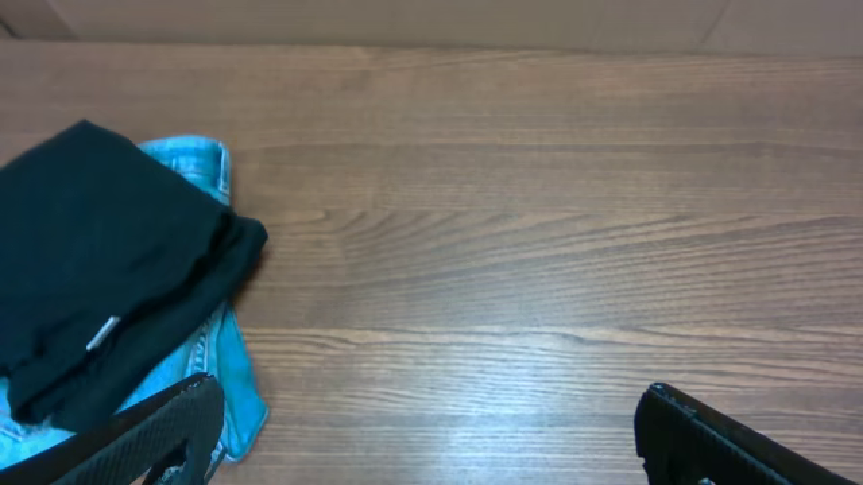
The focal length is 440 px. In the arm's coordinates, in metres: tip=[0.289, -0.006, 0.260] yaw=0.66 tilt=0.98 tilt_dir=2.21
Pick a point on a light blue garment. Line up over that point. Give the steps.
Light blue garment: pixel (213, 354)
Going straight down, the gripper lands at: (415, 467)
Error right in the image ≈ -0.159 m
Error up in the image ≈ 0.074 m
Image right, in the arm's axes = (cos(yaw), sin(yaw)) = (cos(0.66), sin(0.66)) = (0.790, 0.613)
Image up, in the arm's axes = (-sin(yaw), cos(yaw)) = (-0.613, 0.790)
Move = error right × image right + error up × image up = -0.159 × (0.790, 0.613) + 0.074 × (-0.613, 0.790) = (-0.171, -0.039) m
Target = tip + move = (0.289, -0.006) + (-0.171, -0.039) = (0.118, -0.045) m
Length of the move = √((-0.171)² + (-0.039)²) = 0.175 m
Already lined up (within 0.02 m)? 0.175 ≥ 0.02, so no
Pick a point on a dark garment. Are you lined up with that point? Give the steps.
Dark garment: pixel (127, 249)
Going straight down, the gripper lands at: (415, 467)
Error right in the image ≈ -0.226 m
Error up in the image ≈ 0.141 m
Image right, in the arm's axes = (cos(yaw), sin(yaw)) = (cos(0.66), sin(0.66)) = (0.790, 0.613)
Image up, in the arm's axes = (-sin(yaw), cos(yaw)) = (-0.613, 0.790)
Move = error right × image right + error up × image up = -0.226 × (0.790, 0.613) + 0.141 × (-0.613, 0.790) = (-0.265, -0.027) m
Target = tip + move = (0.289, -0.006) + (-0.265, -0.027) = (0.024, -0.033) m
Length of the move = √((-0.265)² + (-0.027)²) = 0.266 m
Lined up (within 0.02 m)? 0.266 ≥ 0.02, so no
